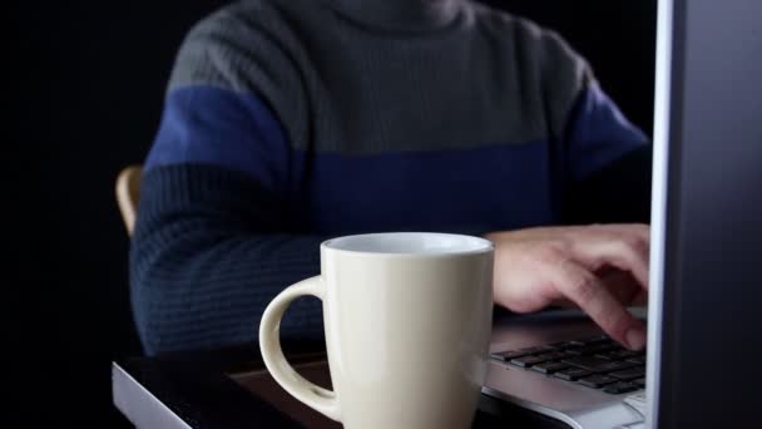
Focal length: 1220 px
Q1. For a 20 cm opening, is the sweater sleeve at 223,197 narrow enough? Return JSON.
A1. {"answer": true}

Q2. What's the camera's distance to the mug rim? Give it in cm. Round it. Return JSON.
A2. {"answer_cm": 64}

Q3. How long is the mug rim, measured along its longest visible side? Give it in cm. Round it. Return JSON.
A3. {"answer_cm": 9}

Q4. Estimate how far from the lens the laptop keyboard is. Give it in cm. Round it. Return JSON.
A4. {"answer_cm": 73}

